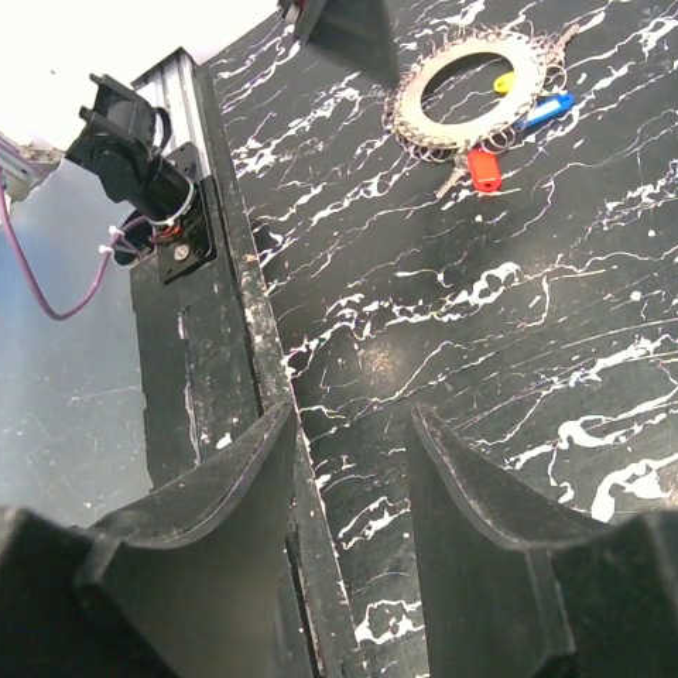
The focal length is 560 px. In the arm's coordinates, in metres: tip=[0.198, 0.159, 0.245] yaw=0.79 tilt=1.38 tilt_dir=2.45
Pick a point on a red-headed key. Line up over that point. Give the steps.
Red-headed key: at (482, 161)
Spot straight below the gripper: (514, 545)
Error right in the image ≈ 0.016 m, ignoring height (the point only appears left of the landing spot because of the viewpoint)
Error up in the image ≈ 0.303 m
Image right, in the arm's axes = (cos(yaw), sin(yaw)) = (cos(0.79), sin(0.79)) = (0.704, 0.710)
Image up, in the arm's axes = (-sin(yaw), cos(yaw)) = (-0.710, 0.704)
Move = error right · image right + error up · image up = 0.016 · (0.704, 0.710) + 0.303 · (-0.710, 0.704) = (-0.204, 0.225) m
Goal = tip + move = (0.198, 0.159) + (-0.204, 0.225) = (-0.006, 0.384) m
Length of the move = √((-0.204)² + 0.225²) = 0.304 m
Lined up already (within 0.02 m)? 0.304 ≥ 0.02, so no
